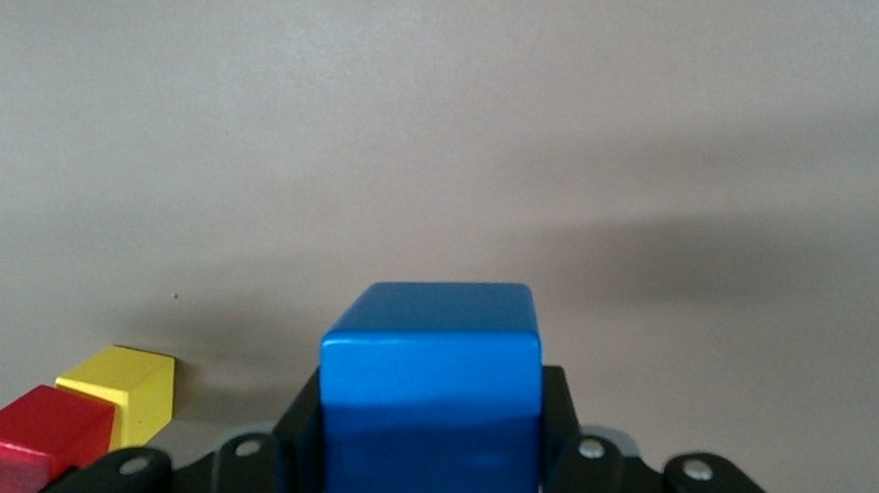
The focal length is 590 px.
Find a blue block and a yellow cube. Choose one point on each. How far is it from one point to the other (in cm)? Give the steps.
Blue block: pixel (428, 365), depth ≈ 12.8 cm
Yellow cube: pixel (130, 378), depth ≈ 37.1 cm
Gap across the image ≈ 22.9 cm
Depth gap = 37.1 − 12.8 = 24.3 cm
Total distance = √(gap across the image² + depth gap²) = √(22.9² + 24.3²) = 33.4 cm
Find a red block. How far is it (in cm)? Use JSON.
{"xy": [49, 431], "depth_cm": 31.2}
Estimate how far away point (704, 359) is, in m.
0.364
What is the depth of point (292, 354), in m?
0.394
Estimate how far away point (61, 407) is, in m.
0.333
